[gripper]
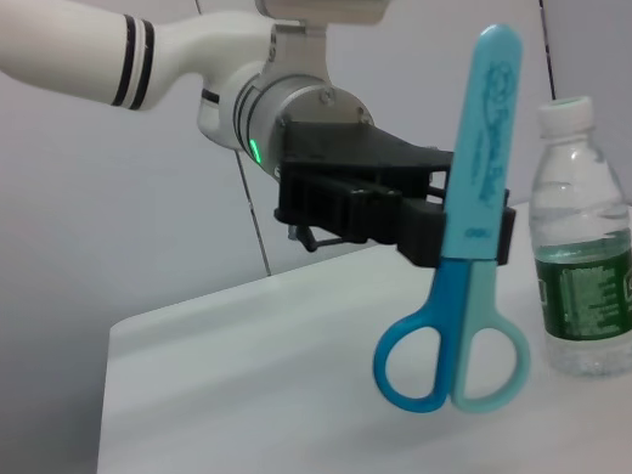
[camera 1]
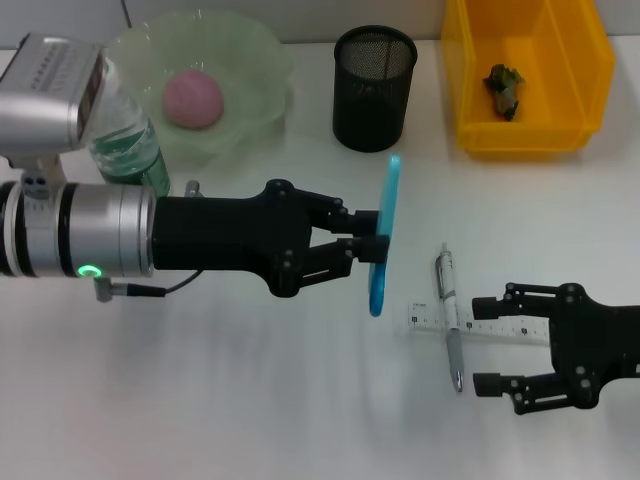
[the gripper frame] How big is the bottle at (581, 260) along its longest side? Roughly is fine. about 179 millimetres
